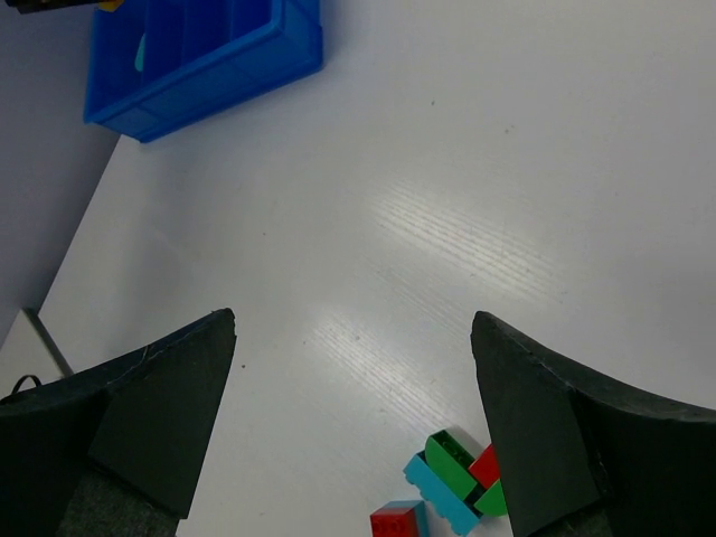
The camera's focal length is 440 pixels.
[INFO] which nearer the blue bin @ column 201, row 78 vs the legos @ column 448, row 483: legos
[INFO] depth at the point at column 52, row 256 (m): 0.743
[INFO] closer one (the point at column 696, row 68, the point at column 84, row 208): point at column 696, row 68
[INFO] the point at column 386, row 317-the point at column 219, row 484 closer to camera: point at column 386, row 317
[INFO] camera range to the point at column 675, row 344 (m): 0.295
